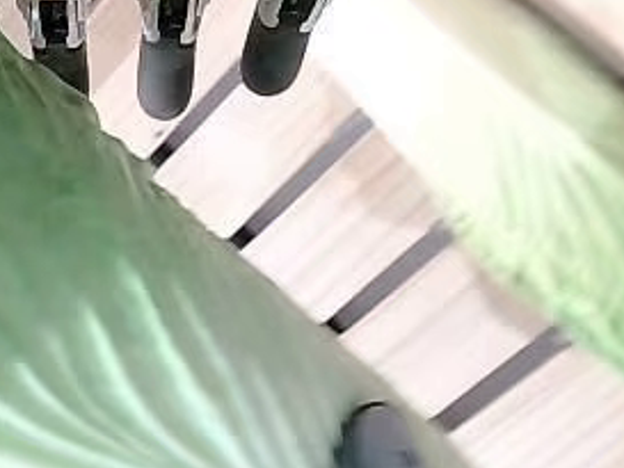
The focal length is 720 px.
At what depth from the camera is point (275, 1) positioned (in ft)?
0.503

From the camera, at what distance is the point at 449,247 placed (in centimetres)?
45.5

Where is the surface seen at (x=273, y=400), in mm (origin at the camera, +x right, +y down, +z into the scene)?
(-6, 28, 121)

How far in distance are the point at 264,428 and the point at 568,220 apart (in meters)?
0.278

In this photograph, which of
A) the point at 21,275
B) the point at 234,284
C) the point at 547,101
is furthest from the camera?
the point at 547,101

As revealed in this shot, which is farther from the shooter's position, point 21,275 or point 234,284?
point 234,284

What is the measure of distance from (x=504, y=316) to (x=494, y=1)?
0.170m

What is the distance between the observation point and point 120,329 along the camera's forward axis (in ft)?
0.318

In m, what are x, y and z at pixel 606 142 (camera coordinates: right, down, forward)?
(0.121, -0.038, 0.362)

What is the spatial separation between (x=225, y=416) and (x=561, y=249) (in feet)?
0.938

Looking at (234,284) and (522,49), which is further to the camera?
(522,49)

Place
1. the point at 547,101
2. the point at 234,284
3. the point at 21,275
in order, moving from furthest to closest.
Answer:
the point at 547,101 → the point at 234,284 → the point at 21,275

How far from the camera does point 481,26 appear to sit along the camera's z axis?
0.374 metres

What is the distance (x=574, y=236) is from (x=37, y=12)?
28.7cm

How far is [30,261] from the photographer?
9.0 centimetres

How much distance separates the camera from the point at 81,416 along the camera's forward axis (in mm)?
94

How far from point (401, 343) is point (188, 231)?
1.165 feet

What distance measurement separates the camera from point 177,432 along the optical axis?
0.105 metres

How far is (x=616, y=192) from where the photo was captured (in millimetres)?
361

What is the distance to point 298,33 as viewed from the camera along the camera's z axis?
16.3cm

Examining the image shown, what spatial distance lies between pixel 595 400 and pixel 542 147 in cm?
15.6

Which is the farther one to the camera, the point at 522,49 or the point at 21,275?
the point at 522,49

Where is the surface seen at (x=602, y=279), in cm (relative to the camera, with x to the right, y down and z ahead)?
(12.3, 2.2, 36.6)
